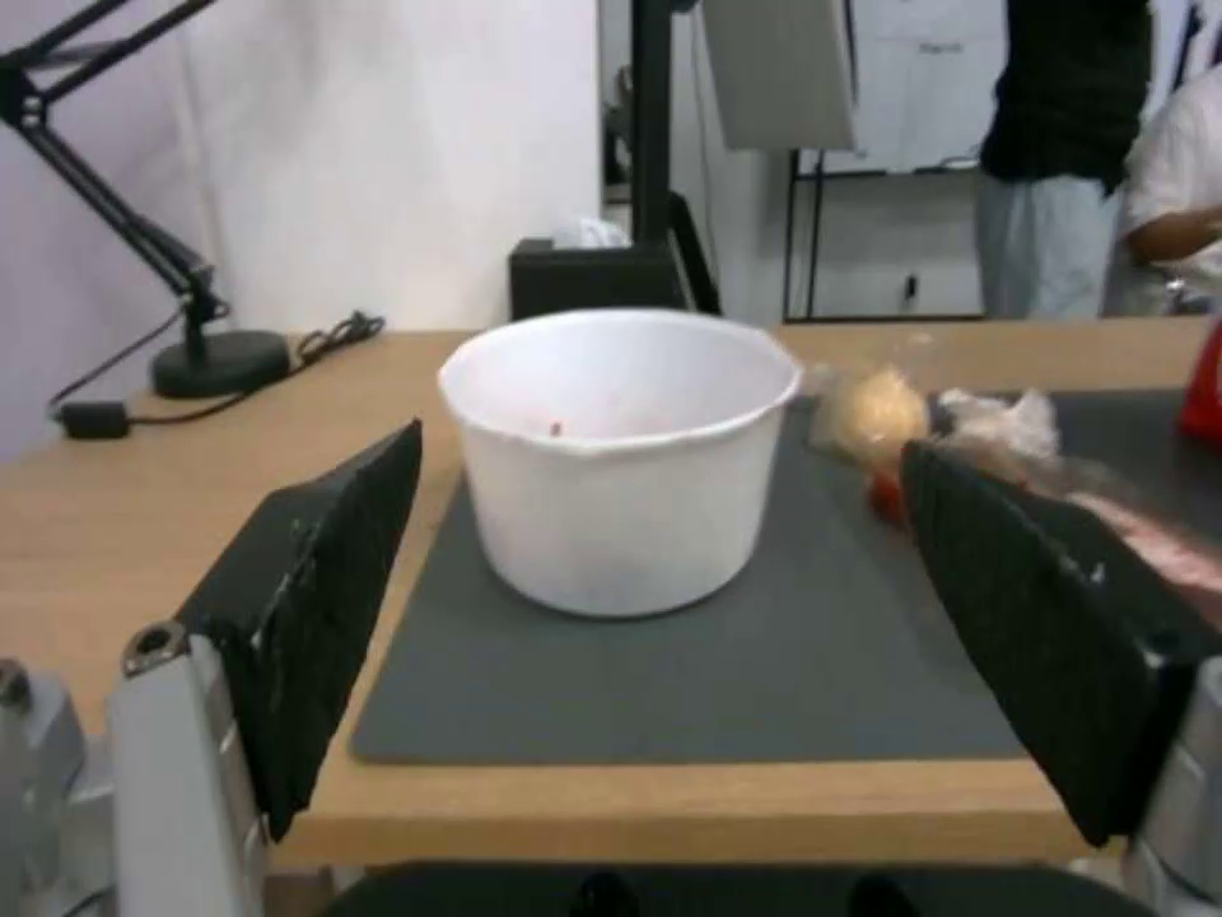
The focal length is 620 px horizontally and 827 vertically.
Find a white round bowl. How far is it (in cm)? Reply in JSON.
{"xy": [605, 447], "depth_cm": 30.9}
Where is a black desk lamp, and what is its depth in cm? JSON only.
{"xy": [236, 361], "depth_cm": 69.8}
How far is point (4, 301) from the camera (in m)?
0.851
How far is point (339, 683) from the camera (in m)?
0.097
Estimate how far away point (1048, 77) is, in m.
1.362
